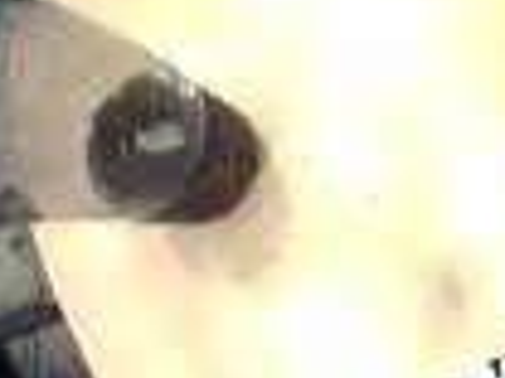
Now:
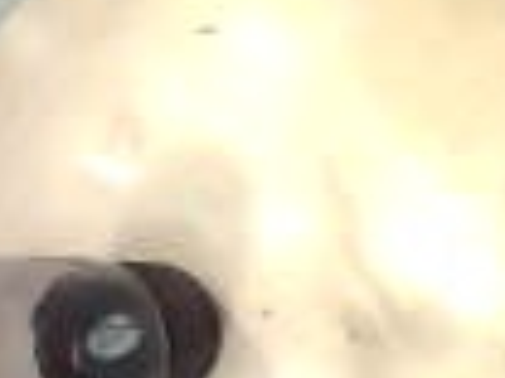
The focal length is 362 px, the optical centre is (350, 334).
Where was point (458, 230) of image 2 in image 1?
[501, 132]
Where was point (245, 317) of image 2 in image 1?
[284, 162]
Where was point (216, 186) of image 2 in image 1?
[290, 48]
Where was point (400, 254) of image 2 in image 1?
[440, 139]
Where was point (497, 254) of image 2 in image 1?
out of view
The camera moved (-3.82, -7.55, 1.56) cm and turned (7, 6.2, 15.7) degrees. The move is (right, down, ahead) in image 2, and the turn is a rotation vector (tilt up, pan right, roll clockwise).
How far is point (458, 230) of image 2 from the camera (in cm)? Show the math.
Match in image 1: (501, 132)
Lens distortion: too large to triangulate
Estimated depth ≈ 28.2 cm
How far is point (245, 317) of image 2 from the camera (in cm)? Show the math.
Match in image 1: (284, 162)
Lens distortion: too large to triangulate
Estimated depth ≈ 29.0 cm
